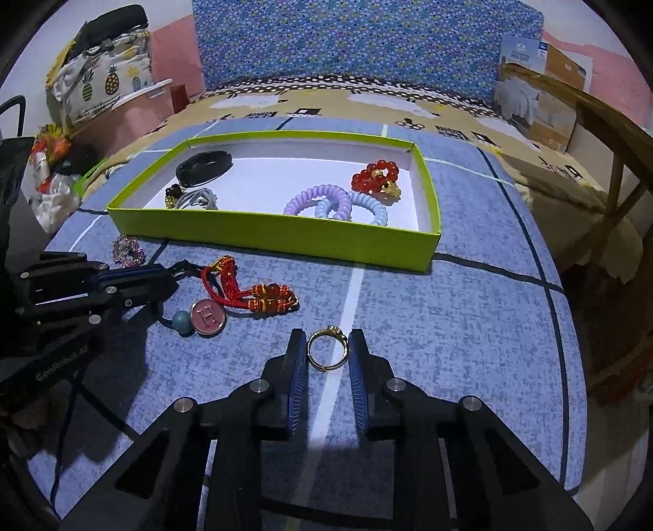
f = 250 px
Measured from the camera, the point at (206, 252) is 6 inches away.
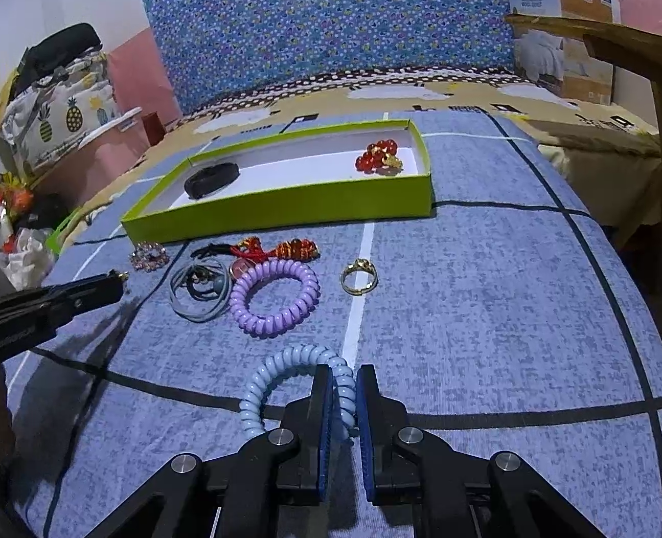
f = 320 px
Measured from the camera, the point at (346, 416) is 4 inches away.
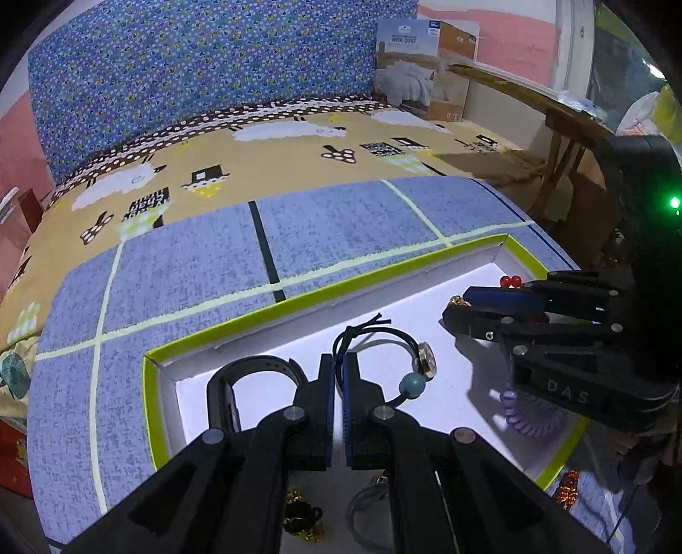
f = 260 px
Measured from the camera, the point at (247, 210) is 9 inches away.
